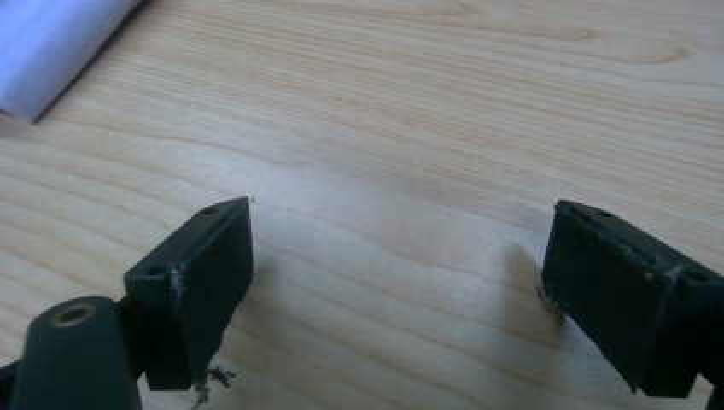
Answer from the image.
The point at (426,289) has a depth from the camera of 0.10 m.
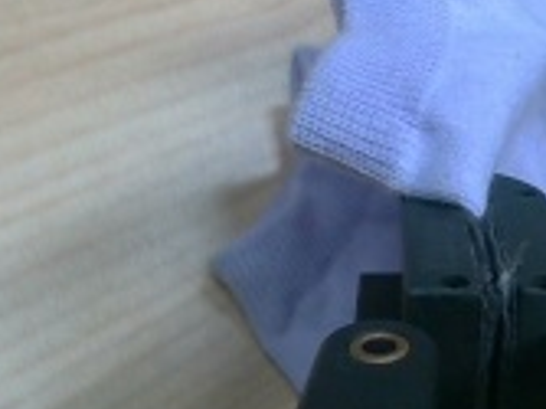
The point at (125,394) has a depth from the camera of 0.13 m.
